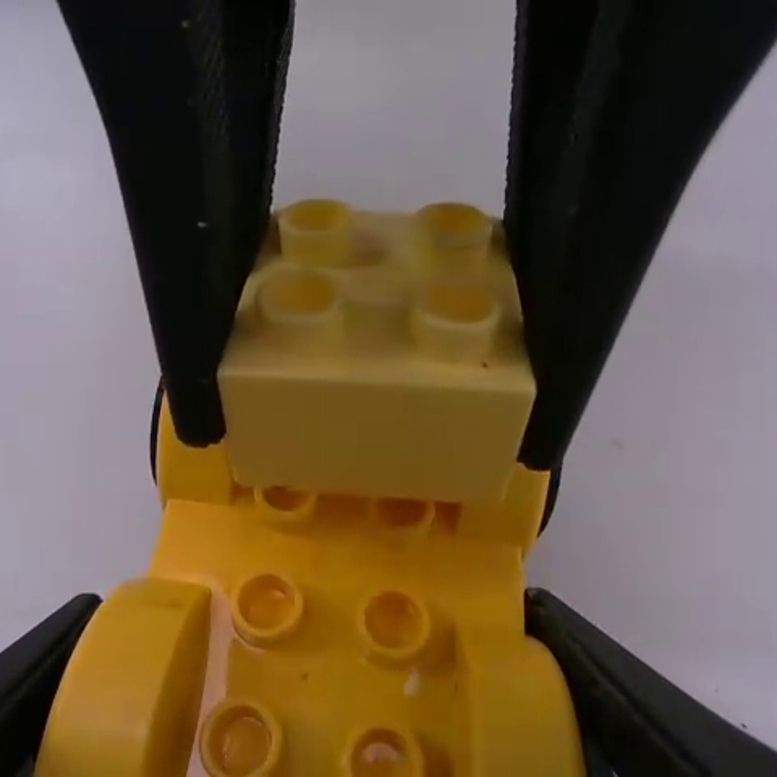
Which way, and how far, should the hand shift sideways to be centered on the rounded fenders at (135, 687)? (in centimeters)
Approximately 1.9 cm left.
